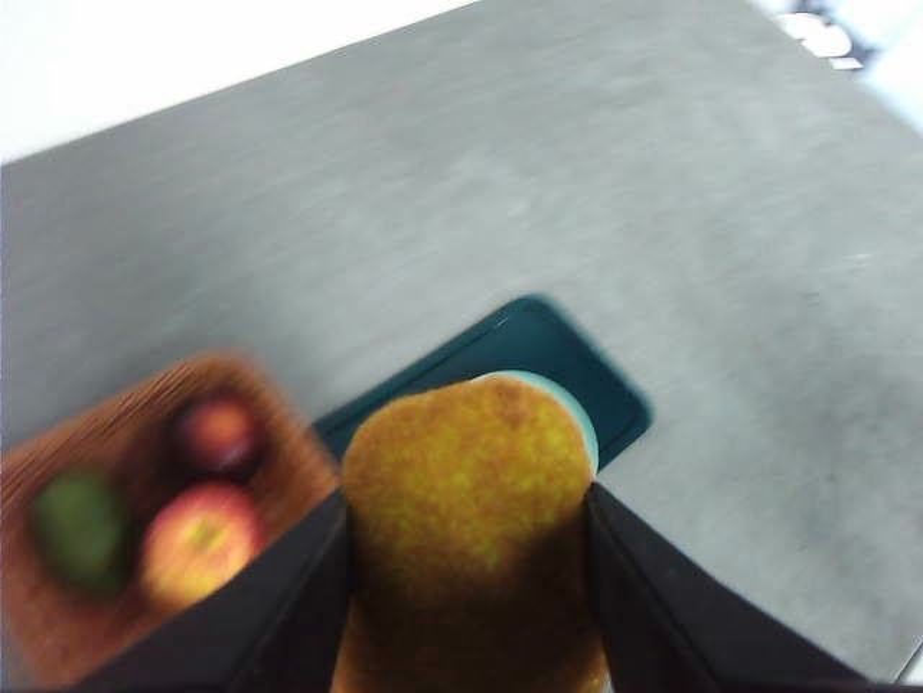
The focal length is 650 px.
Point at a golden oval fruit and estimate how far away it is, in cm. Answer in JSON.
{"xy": [469, 524], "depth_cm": 10.6}
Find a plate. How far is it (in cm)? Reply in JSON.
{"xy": [577, 363], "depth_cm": 58.1}
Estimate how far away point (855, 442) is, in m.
0.594
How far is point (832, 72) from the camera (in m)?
0.870
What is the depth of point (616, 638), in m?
0.100
